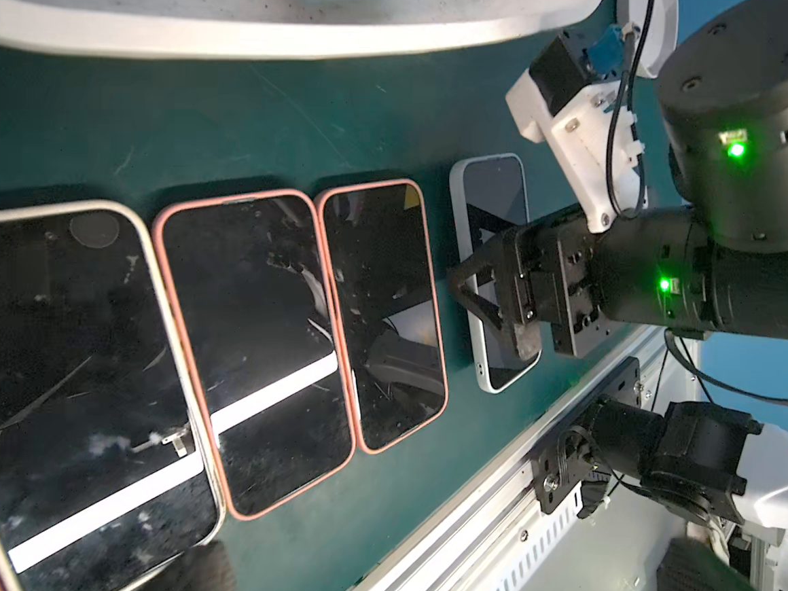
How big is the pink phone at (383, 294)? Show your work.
True size ≈ 15.4 cm
Edge pixels: (366, 183), (406, 436)
Size in the image = √((406 − 366)² + (436 − 183)²) = 256 px
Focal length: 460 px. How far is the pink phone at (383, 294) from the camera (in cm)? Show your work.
Depth = focal length × true size ÷ size in the image = 460 × 15.4 ÷ 256 = 27.7 cm
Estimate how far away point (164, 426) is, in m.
0.201
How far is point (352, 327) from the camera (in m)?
0.263
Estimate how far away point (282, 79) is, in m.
0.227
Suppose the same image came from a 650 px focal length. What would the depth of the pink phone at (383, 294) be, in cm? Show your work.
Depth = focal length × true size ÷ size in the image = 650 × 15.4 ÷ 256 = 39.1 cm
